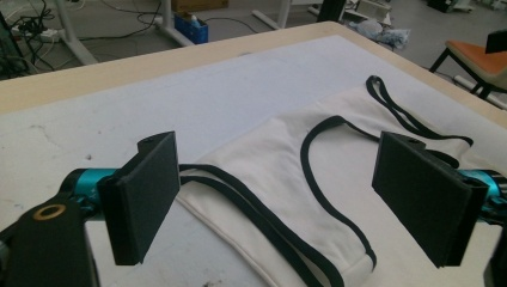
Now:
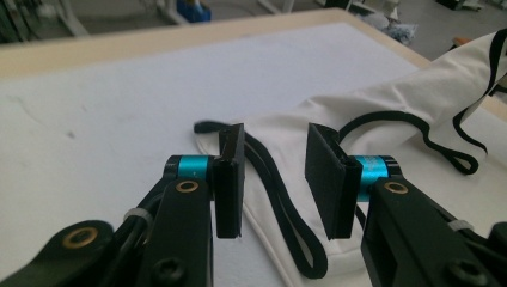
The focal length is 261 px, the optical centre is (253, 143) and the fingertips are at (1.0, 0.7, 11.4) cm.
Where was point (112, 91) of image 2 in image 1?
[124, 114]
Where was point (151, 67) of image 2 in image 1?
[157, 89]
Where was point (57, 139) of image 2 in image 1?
[78, 162]
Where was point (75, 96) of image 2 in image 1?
[91, 121]
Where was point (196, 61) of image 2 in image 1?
[199, 81]
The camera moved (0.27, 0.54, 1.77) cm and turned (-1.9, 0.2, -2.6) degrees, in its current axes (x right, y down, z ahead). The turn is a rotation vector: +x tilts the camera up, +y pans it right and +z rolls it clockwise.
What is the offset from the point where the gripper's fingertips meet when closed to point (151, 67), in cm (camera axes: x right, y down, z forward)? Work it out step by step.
Same point in image 1: (157, 89)
Lens distortion: small
With the camera's turn undone = (157, 89) rotated by (1.9, -0.2, 2.6) degrees = (158, 75)
Disparity in y = 75 − 67 = 8 px, too small to triangulate
Estimated depth ≈ 29.9 cm
Right of the camera = (x − centre x) × depth ÷ focal length = (151 − 253) × 29.9 ÷ 261 = -11.7 cm
Down from the camera = (y − centre y) × depth ÷ focal length = (67 − 143) × 29.9 ÷ 261 = -8.7 cm
From the fingertips = (right, down, depth) − fingertips = (-11.7, -8.7, 29.9) − (1.0, 0.7, 11.4) = (-12.7, -9.4, 18.5) cm
Would closing now pinch that exact spot? no
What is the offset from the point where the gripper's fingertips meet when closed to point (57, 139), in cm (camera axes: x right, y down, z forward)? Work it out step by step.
Same point in image 1: (78, 162)
Lens distortion: small
With the camera's turn undone = (78, 162) rotated by (1.9, -0.2, 2.6) degrees = (76, 145)
Disparity in x = 76 − 57 = 19 px
Pixels from centre = 76 − 253 = -177 px
Depth = (focal length × move right − pixels from centre × move ahead) ÷ disparity = (261 × 0.27 − (-177) × 1.77) ÷ 19 = (70.47 − (-313.29)) ÷ 19 = 383.76 ÷ 19 = 20.2 cm
Right of the camera ≈ -15.4 cm
Down from the camera ≈ -0.3 cm
From the fingertips = (right, down, depth) − fingertips = (-15.4, -0.3, 20.2) − (1.0, 0.7, 11.4) = (-16.4, -1.0, 8.8) cm
Would closing now pinch that exact spot? no
